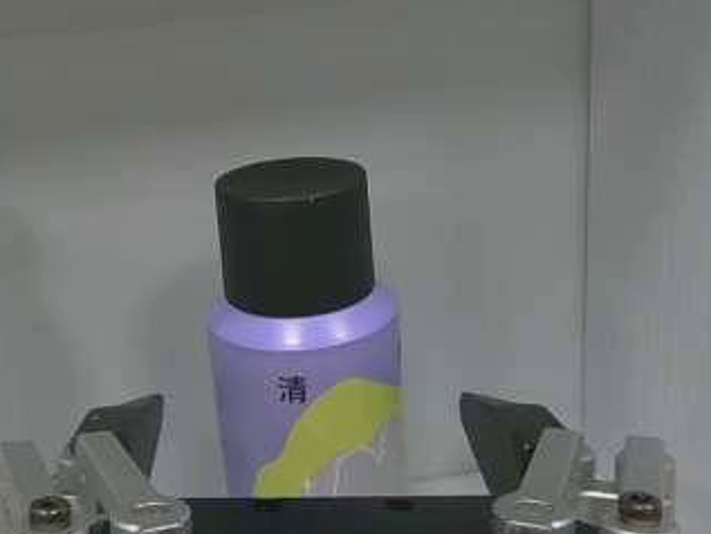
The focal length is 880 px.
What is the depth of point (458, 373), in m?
0.277
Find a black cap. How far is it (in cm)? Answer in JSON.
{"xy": [297, 252], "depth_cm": 18.4}
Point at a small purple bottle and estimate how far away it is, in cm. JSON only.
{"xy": [301, 328], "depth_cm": 18.5}
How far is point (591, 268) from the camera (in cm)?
26.7
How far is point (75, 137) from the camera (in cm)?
24.1
